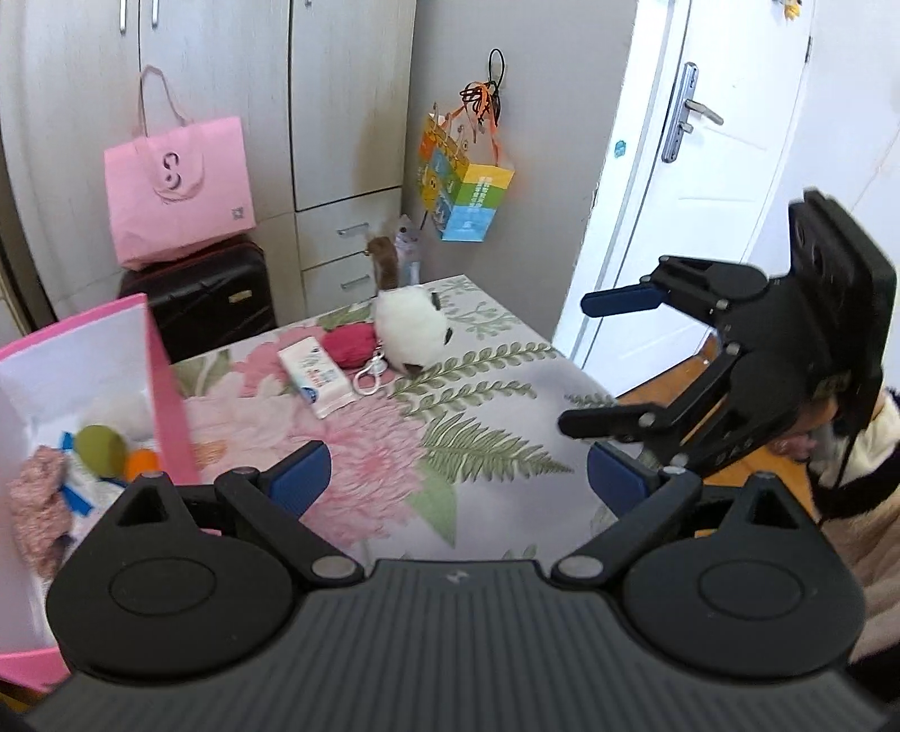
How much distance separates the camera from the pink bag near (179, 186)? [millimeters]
about 668 mm
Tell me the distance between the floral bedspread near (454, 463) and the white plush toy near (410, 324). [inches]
about 5.2 in
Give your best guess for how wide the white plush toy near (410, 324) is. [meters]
about 0.065 m
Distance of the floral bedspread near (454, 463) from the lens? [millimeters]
about 348 mm
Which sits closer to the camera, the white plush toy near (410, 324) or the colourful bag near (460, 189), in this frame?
the white plush toy
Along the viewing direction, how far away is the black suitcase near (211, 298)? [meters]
about 0.750 m
